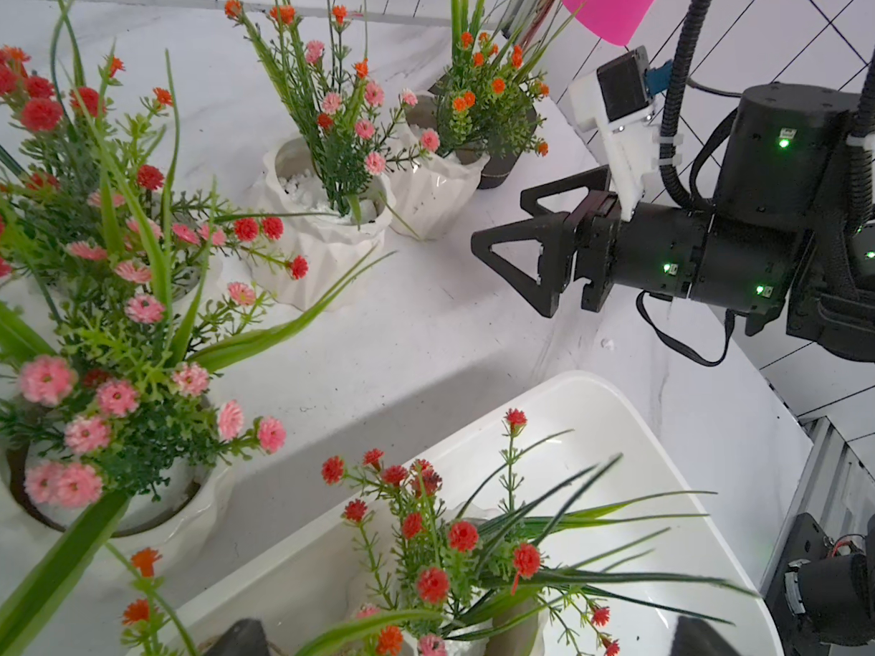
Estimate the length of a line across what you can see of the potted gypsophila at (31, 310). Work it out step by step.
Real size ≈ 15.6 cm
Edges: (27, 557), (36, 73)
Apparent size = √((36 − 27)² + (557 − 73)²) = 484 px
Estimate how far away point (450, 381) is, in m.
0.385
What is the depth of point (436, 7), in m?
0.645
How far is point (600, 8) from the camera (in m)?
0.415
